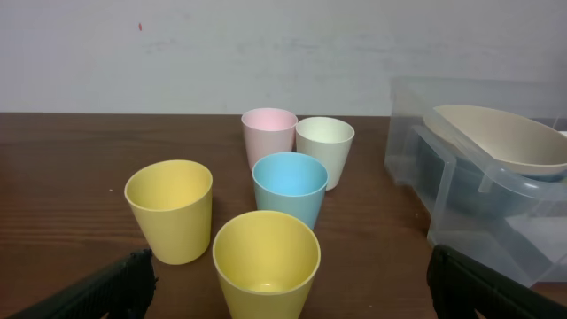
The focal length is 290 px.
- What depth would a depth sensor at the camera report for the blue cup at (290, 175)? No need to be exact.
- 32 cm
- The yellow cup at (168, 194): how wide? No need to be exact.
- 6 cm
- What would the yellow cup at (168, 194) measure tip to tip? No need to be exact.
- 10 cm
